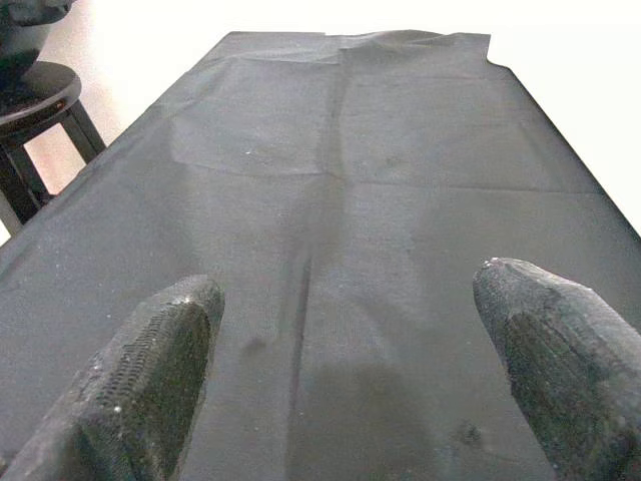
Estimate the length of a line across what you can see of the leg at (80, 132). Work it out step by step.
Real size ≈ 4.5 cm
Edge pixels: (70, 139), (93, 125)
Apparent size = √((93 − 70)² + (139 − 125)²) = 27 px
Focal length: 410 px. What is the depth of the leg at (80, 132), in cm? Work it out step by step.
Depth = focal length × real size ÷ apparent size = 410 × 4.5 ÷ 27 = 68.3 cm
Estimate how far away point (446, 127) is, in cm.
35.4
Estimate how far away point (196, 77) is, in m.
0.45
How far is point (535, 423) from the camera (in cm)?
7.7
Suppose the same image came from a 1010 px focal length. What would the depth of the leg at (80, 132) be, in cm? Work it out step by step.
Depth = focal length × real size ÷ apparent size = 1010 × 4.5 ÷ 27 = 168.3 cm
